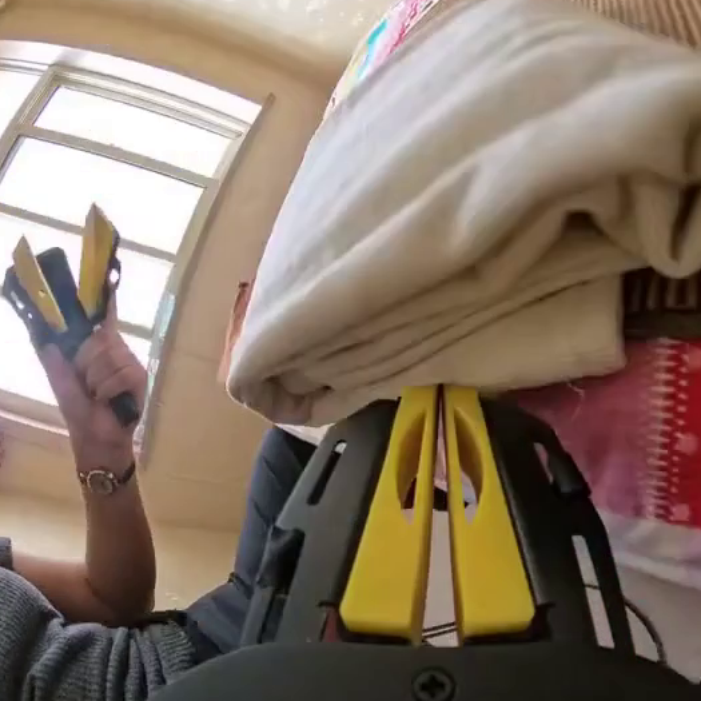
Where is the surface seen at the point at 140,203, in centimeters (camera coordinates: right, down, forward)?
(-127.0, -88.0, 203.2)

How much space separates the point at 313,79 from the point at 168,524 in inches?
108.75

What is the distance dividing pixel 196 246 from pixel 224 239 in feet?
0.509

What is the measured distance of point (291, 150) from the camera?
6.951 ft

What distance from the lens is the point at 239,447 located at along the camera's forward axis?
6.497 ft

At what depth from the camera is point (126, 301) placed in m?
1.981

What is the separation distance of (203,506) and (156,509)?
10.36 inches

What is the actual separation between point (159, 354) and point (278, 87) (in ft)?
5.649

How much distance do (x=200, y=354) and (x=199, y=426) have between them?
37.4 centimetres

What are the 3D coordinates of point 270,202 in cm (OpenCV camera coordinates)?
(-47.6, -84.0, 208.3)

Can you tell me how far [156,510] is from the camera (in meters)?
1.815

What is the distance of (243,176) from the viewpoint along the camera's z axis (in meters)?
2.044

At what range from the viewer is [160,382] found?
73.79 inches

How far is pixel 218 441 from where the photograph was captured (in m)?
1.950

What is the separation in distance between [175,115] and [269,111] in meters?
0.635

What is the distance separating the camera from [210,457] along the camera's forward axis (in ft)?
6.329

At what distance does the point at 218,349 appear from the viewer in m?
1.963

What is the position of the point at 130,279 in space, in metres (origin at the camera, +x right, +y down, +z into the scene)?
(-1.267, -0.422, 1.993)
